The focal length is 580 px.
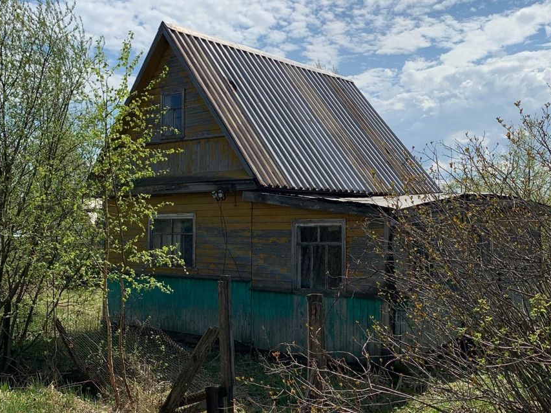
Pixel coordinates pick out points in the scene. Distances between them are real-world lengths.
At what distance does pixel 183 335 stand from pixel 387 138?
8.41 m

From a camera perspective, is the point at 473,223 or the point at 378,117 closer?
the point at 473,223

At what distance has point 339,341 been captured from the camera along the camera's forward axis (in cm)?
982

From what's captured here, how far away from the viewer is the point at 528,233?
16.2ft

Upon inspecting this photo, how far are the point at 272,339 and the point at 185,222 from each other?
3.40 metres

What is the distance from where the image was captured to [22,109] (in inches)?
384

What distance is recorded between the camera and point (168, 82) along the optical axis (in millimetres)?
13279

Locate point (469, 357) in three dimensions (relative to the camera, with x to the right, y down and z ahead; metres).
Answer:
(1.62, 1.26, 4.82)

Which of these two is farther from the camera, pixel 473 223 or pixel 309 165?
pixel 309 165

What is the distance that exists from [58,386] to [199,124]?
20.1 feet

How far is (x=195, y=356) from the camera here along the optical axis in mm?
6664

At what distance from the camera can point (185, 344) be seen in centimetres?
1222

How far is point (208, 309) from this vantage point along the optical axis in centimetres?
1194

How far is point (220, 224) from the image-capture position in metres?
11.9

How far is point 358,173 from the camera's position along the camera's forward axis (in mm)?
13625

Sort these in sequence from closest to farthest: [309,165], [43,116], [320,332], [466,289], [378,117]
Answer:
[466,289] < [320,332] < [43,116] < [309,165] < [378,117]

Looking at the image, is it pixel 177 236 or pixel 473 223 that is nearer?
pixel 473 223

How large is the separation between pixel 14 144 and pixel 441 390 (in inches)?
316

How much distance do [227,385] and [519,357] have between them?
320 cm

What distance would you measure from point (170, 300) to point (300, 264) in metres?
3.61

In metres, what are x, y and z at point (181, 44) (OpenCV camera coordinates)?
(-2.13, -3.66, 13.13)

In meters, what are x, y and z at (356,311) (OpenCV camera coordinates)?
(1.35, 1.74, 9.61)

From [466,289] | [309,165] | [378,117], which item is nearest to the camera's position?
[466,289]
